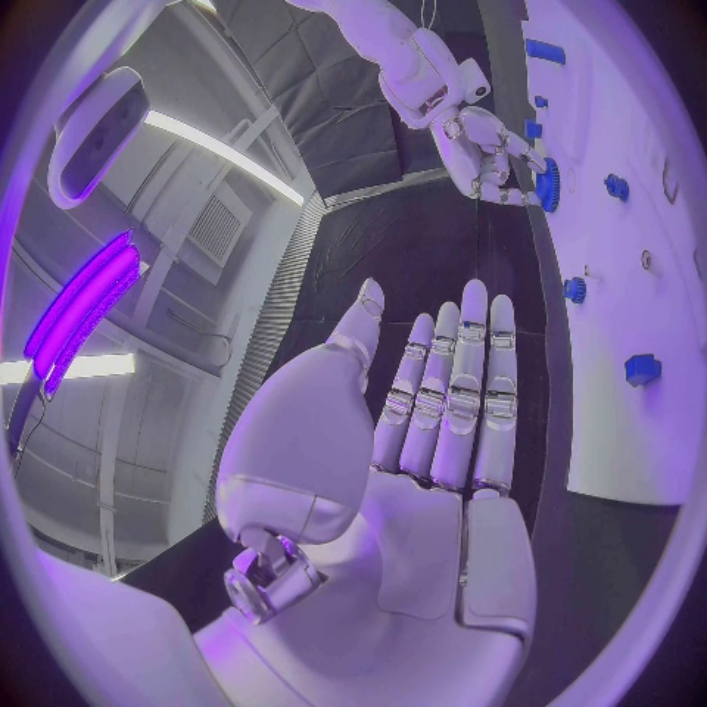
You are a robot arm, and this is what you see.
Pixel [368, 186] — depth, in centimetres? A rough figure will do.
approximately 116 centimetres
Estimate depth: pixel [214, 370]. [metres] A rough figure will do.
approximately 1.72 metres
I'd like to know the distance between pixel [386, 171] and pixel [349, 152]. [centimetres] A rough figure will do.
approximately 25 centimetres
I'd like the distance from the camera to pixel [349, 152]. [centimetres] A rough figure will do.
approximately 101 centimetres
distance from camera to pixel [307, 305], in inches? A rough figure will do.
approximately 49 inches
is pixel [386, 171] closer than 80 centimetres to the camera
nope
